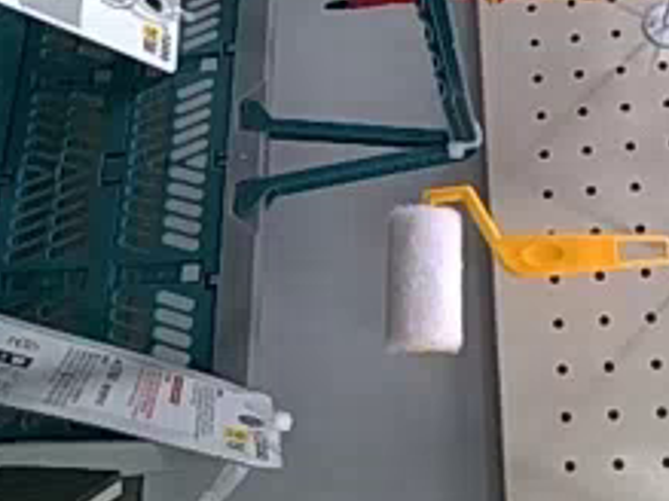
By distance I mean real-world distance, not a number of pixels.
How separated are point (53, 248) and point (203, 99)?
10.9 centimetres

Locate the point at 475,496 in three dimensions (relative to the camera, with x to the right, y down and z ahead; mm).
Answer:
(93, 162, 429)

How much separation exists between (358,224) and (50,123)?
0.21m

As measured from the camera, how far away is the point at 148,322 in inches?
13.52

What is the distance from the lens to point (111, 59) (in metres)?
0.39

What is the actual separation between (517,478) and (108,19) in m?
0.34

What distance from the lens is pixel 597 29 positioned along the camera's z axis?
0.44m

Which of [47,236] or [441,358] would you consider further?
[441,358]

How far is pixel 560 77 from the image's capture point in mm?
444

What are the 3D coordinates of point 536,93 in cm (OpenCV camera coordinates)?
(14.2, -11.1, 44.7)

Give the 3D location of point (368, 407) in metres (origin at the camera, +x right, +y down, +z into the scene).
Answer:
(0.025, 0.109, 0.464)

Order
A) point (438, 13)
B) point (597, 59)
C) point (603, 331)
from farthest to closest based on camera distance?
point (597, 59)
point (603, 331)
point (438, 13)

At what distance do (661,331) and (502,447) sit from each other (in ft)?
0.42

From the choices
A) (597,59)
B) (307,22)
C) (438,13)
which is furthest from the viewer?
(307,22)

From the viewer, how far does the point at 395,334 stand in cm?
35.7

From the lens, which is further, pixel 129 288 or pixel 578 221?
pixel 578 221

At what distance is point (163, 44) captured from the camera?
1.224 feet

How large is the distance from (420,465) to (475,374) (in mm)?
71

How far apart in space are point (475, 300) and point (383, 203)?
102 mm

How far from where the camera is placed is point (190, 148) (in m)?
0.36

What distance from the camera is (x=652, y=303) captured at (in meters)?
0.39

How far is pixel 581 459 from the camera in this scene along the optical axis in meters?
0.39
